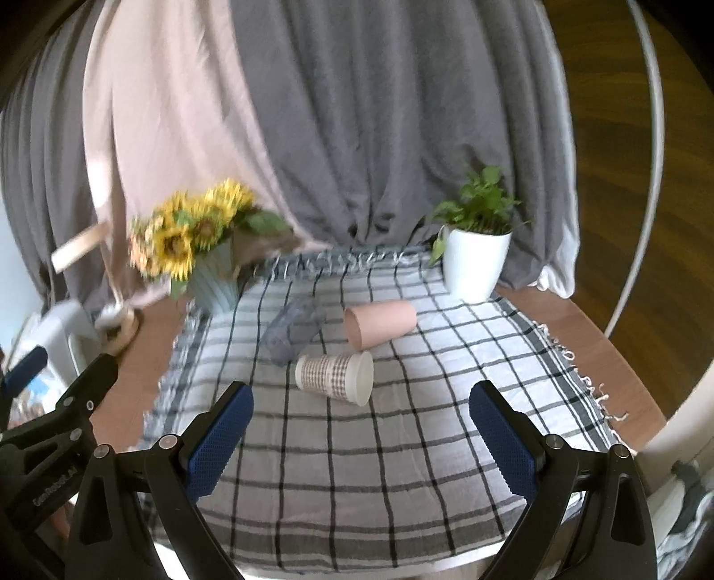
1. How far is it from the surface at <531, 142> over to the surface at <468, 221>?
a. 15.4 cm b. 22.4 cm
b
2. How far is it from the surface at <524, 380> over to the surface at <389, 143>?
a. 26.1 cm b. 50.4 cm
b
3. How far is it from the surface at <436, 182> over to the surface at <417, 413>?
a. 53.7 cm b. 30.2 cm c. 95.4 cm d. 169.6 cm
a
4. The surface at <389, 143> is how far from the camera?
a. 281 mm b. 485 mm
b
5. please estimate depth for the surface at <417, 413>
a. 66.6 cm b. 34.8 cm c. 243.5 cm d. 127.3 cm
b
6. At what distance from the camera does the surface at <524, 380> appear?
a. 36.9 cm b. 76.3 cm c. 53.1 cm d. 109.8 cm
a
